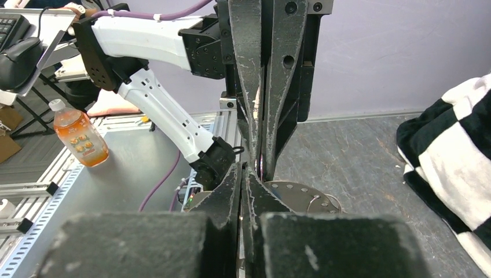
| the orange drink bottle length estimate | 20.2 centimetres. |
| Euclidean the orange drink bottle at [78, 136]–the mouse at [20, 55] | 27.8 centimetres. |
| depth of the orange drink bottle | 64.7 centimetres. |
